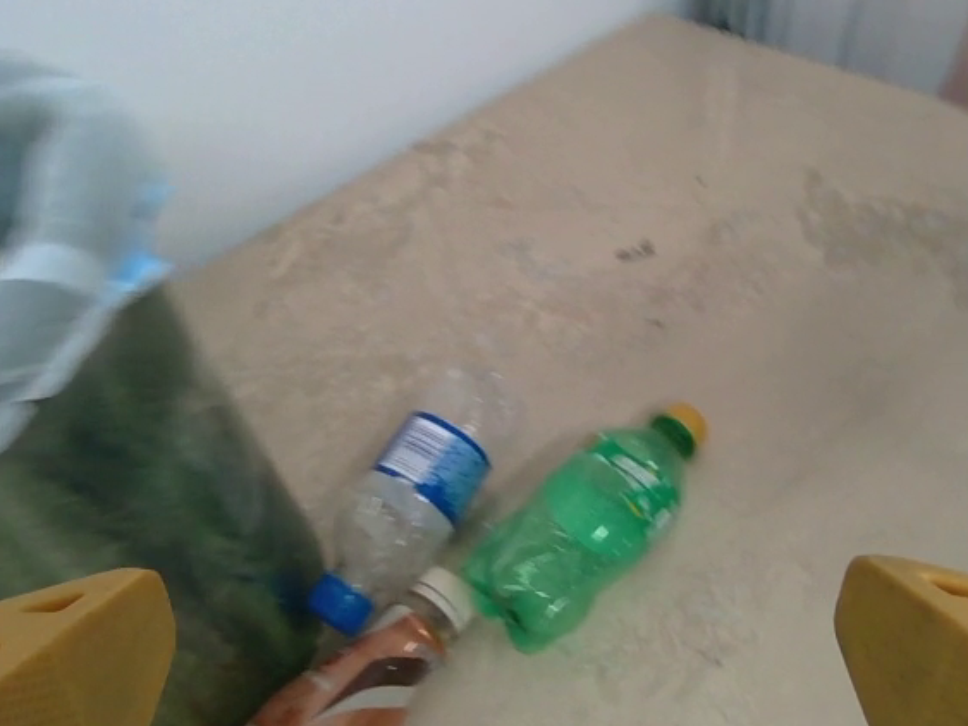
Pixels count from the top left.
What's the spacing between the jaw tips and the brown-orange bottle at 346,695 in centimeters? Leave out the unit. 23.4
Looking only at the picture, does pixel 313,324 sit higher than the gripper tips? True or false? True.
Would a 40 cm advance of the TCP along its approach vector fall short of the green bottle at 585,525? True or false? False.
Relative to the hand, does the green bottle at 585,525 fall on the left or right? right
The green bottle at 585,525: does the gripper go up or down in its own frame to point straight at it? down
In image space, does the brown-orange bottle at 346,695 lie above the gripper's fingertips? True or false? False.
